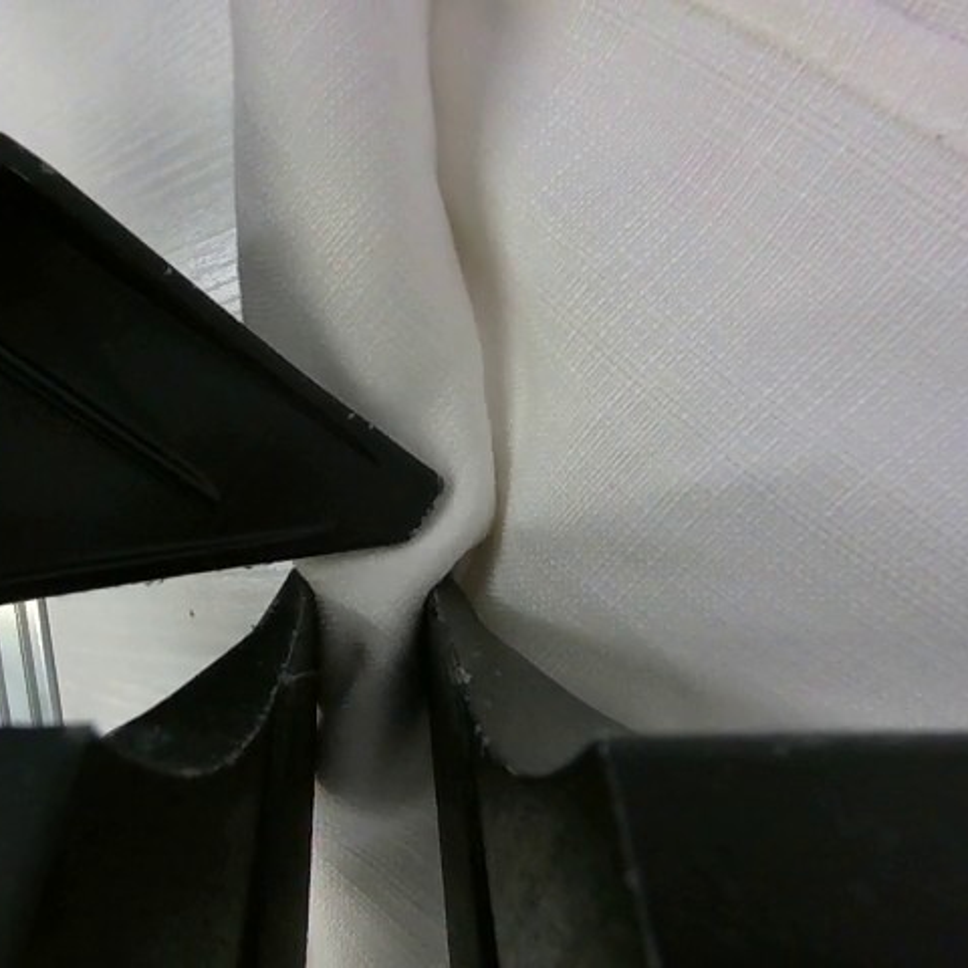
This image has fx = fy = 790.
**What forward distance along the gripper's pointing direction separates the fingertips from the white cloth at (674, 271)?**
About 1.7 centimeters along the axis.

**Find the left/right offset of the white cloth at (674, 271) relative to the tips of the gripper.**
Close to 4.4 centimeters to the right.

